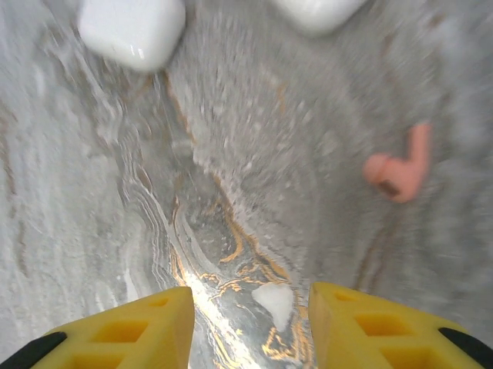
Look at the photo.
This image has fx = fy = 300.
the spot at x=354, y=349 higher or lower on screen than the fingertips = Lower
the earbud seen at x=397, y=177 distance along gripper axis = 4cm
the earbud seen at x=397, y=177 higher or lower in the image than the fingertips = Higher
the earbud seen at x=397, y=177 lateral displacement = Right: 6cm
